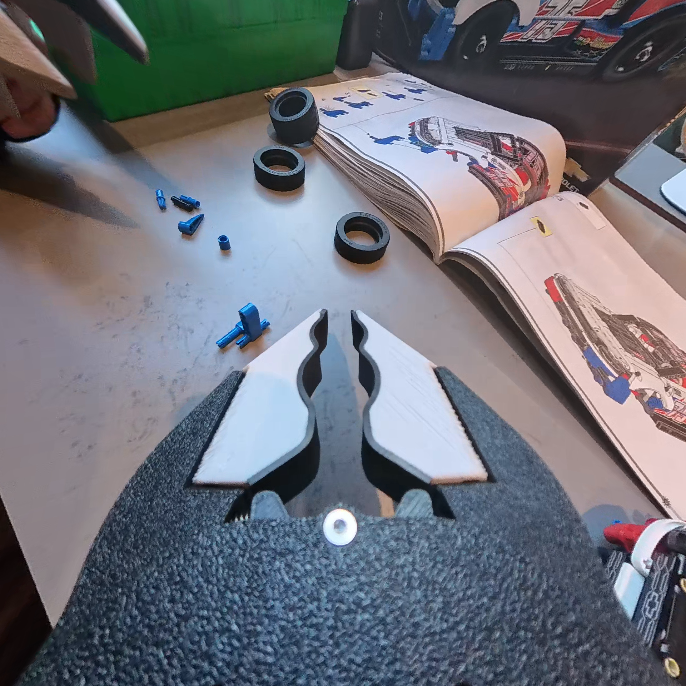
1. What's the camera depth reading for the manual seen at [445, 159] in cm? Round it. Answer in a sentence.
The camera depth at the manual seen at [445, 159] is 24 cm.
2. What's the camera depth reading for the bench seen at [93, 334] in cm? Round it. Answer in a sentence.
The camera depth at the bench seen at [93, 334] is 17 cm.
3. What's the camera depth reading for the point at [248, 373] in cm? Round it. Tell me briefly.
The camera depth at the point at [248, 373] is 9 cm.
